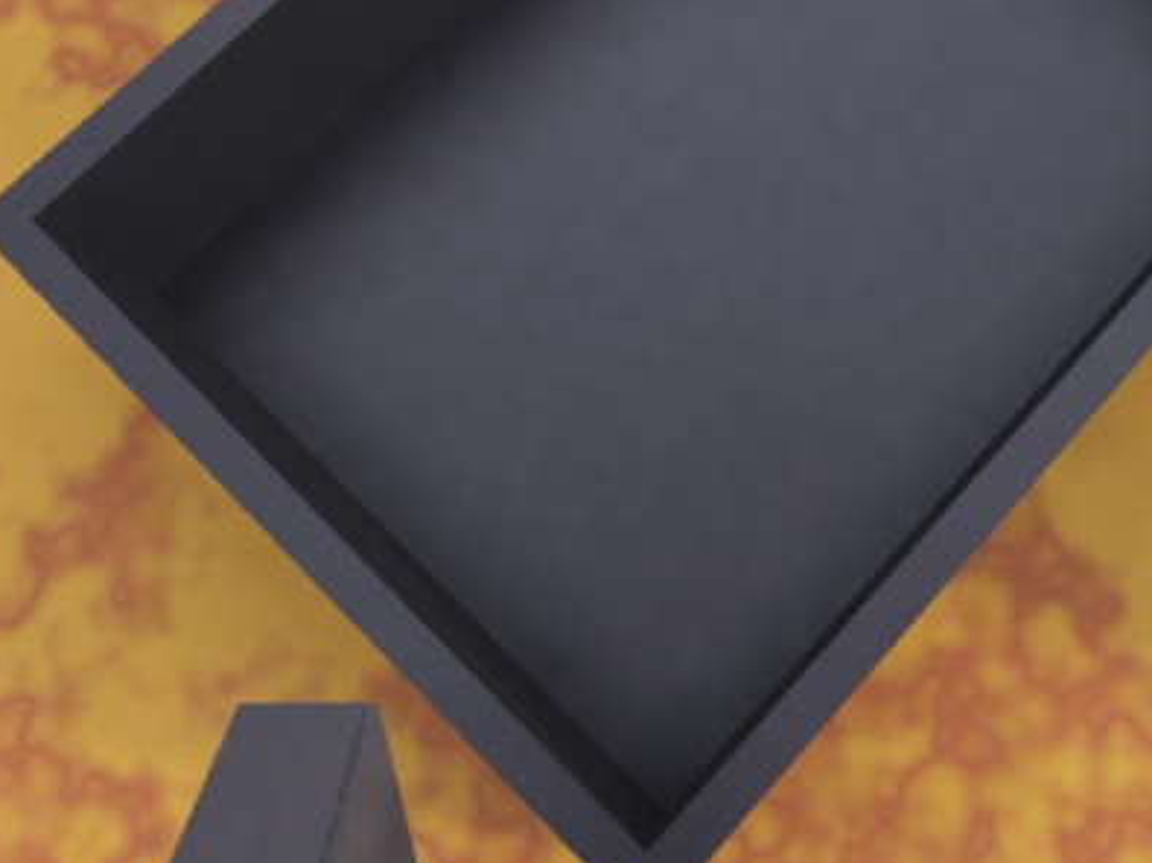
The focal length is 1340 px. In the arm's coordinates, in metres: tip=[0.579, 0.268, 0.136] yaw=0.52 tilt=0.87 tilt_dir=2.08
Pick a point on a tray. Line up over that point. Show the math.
Tray: pixel (750, 150)
Spot straight below the gripper: (808, 710)
Gap right in the picture ≈ -0.008 m
Gap up in the picture ≈ 0.095 m
Picture right, in the arm's axes = (cos(yaw), sin(yaw)) = (cos(0.52), sin(0.52)) = (0.868, 0.497)
Picture up, in the arm's axes = (-sin(yaw), cos(yaw)) = (-0.497, 0.868)
Move = gap right × picture right + gap up × picture up = -0.008 × (0.868, 0.497) + 0.095 × (-0.497, 0.868) = (-0.054, 0.078) m
Target = tip + move = (0.579, 0.268) + (-0.054, 0.078) = (0.525, 0.346) m
Length of the move = √((-0.054)² + 0.078²) = 0.095 m
Lined up already (within 0.02 m)? 0.095 ≥ 0.02, so no
